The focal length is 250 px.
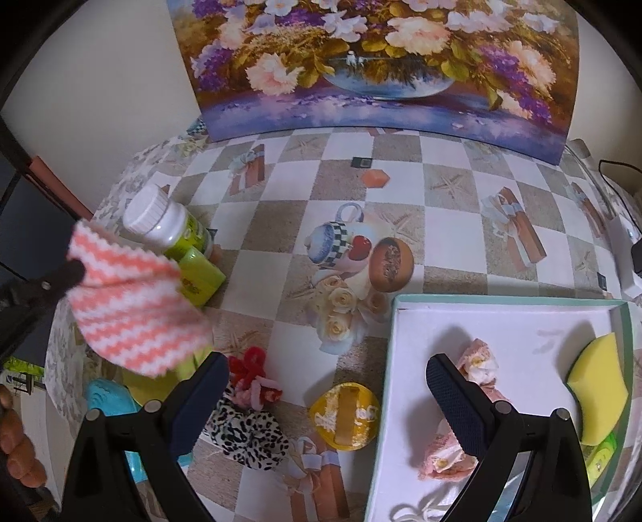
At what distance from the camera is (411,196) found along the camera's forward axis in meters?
0.23

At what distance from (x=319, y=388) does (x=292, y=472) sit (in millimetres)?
80

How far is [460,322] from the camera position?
17.6cm

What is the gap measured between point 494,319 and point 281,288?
19.1cm

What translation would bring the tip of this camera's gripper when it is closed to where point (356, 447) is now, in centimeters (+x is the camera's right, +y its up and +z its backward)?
(2.1, -8.0, -1.6)

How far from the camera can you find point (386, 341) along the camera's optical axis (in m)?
0.19

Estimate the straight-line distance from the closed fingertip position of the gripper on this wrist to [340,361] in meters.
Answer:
0.07

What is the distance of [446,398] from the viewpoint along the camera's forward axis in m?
0.08

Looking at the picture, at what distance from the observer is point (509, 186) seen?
21.5 cm

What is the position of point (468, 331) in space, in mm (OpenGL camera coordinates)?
(115, -39, -172)

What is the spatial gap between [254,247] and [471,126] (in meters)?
0.32

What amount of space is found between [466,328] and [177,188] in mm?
432

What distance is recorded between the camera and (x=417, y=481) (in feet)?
0.44

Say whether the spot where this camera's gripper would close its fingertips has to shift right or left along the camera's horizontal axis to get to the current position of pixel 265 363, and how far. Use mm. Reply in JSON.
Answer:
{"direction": "left", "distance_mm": 52}

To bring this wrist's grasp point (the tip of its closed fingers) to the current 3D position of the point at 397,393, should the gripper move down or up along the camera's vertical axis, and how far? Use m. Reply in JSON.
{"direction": "down", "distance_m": 0.046}

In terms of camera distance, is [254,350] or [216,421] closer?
[216,421]

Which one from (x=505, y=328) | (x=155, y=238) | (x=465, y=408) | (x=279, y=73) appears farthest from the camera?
(x=279, y=73)

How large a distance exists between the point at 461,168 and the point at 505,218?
8.1 cm

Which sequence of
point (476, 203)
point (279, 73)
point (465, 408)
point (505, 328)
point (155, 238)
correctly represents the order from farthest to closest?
point (279, 73) > point (476, 203) > point (155, 238) > point (505, 328) > point (465, 408)

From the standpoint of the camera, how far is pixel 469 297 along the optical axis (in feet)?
0.52

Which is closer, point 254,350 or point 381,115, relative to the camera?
point 254,350

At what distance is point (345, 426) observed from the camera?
153mm

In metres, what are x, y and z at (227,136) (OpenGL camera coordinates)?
(-0.170, 0.254, -0.348)

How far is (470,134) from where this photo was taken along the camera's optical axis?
25.1cm

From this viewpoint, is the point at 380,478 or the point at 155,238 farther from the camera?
the point at 155,238

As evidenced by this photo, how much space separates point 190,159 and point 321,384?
422 mm

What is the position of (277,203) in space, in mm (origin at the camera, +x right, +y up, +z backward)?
(-54, 89, -265)
